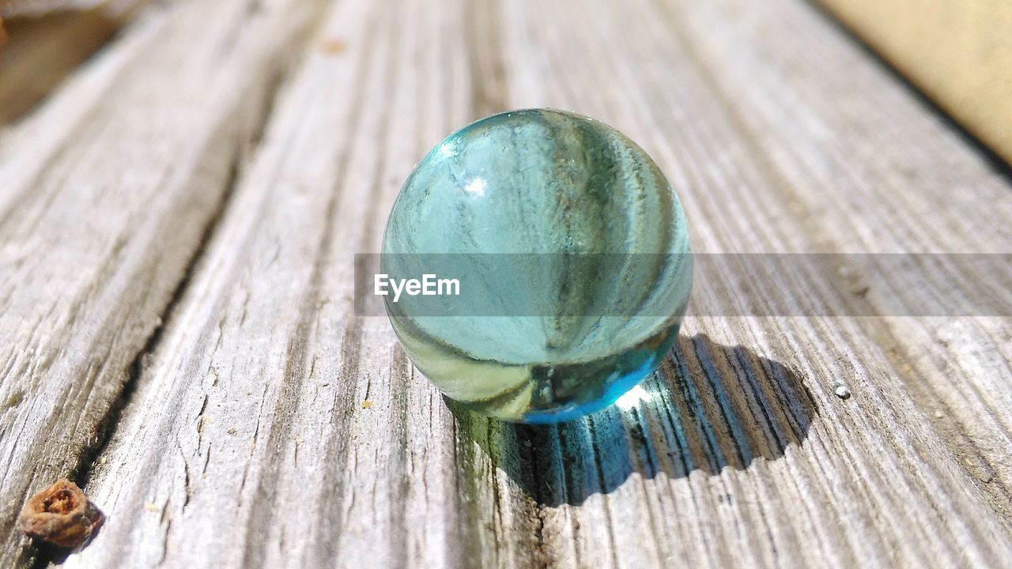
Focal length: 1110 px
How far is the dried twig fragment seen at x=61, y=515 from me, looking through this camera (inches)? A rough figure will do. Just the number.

2

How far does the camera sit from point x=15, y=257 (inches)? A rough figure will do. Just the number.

3

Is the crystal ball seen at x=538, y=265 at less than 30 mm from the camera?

Nope.

